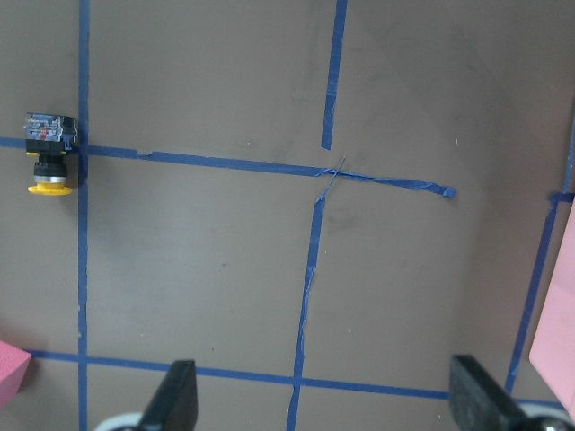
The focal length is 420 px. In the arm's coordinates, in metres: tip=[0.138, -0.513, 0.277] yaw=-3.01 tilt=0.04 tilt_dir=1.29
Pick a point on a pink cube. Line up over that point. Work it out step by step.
Pink cube: pixel (14, 359)
Going straight down, the gripper lands at: (306, 236)
Error right in the image ≈ -0.320 m
Error up in the image ≈ -0.128 m
Image right, in the arm's axes = (cos(yaw), sin(yaw)) = (cos(-3.01), sin(-3.01)) = (-0.991, -0.131)
Image up, in the arm's axes = (-sin(yaw), cos(yaw)) = (0.131, -0.991)
Move = error right × image right + error up × image up = -0.320 × (-0.991, -0.131) + (-0.128) × (0.131, -0.991) = (0.300, 0.169) m
Goal = tip + move = (0.138, -0.513) + (0.300, 0.169) = (0.438, -0.344) m
Length of the move = √(0.300² + 0.169²) = 0.344 m
Lined up before the move (within 0.02 m)? 0.344 ≥ 0.02, so no
